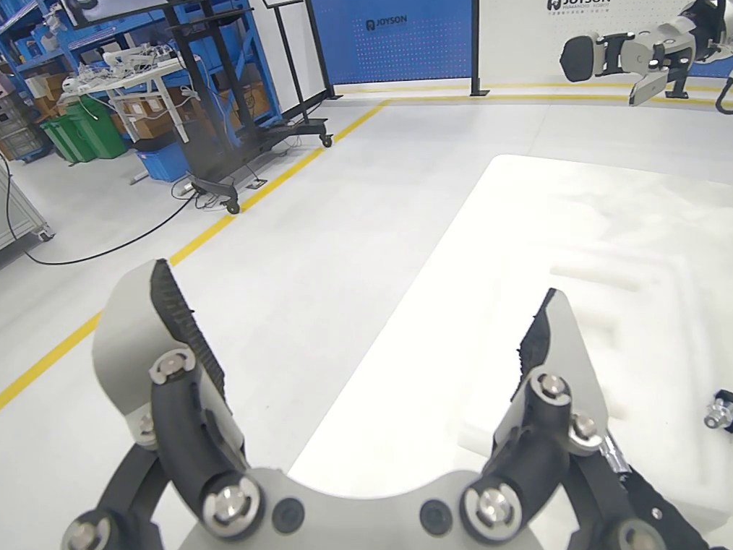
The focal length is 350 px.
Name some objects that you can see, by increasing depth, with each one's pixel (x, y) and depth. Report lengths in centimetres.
1. white foam tray: [639, 314], 35.8 cm
2. black monitor stand: [213, 161], 219.0 cm
3. blue plastic bin: [168, 164], 257.4 cm
4. cardboard box: [146, 128], 261.4 cm
5. white table: [115, 89], 267.3 cm
6. cardboard box: [256, 101], 288.0 cm
7. green plastic bin: [91, 118], 324.8 cm
8. green plastic bin: [63, 132], 341.8 cm
9. cardboard box: [47, 108], 382.0 cm

